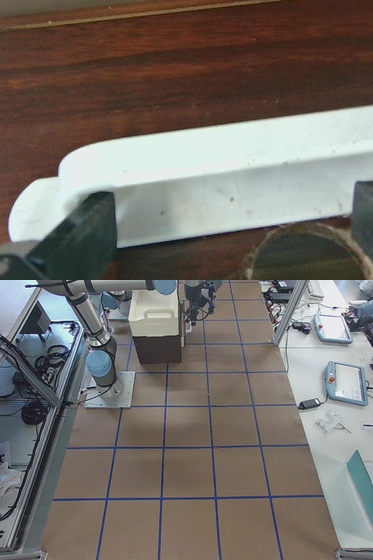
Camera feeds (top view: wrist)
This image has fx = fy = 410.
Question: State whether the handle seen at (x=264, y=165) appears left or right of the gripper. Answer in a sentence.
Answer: To reach the handle seen at (x=264, y=165), the hand has to go right.

